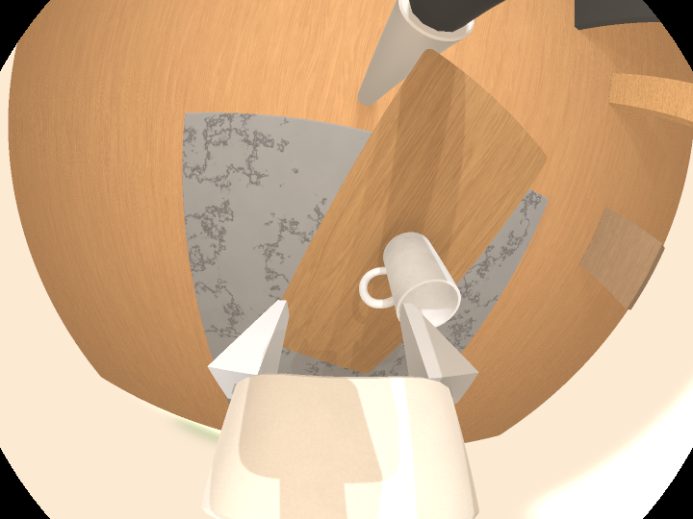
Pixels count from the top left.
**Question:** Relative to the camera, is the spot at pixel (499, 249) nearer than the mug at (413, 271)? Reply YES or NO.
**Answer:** NO.

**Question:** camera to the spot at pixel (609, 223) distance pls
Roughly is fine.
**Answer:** 113 centimeters.

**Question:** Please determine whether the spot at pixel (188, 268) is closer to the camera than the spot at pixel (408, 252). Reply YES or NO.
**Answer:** NO.

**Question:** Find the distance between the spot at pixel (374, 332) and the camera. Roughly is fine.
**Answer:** 41 centimeters.

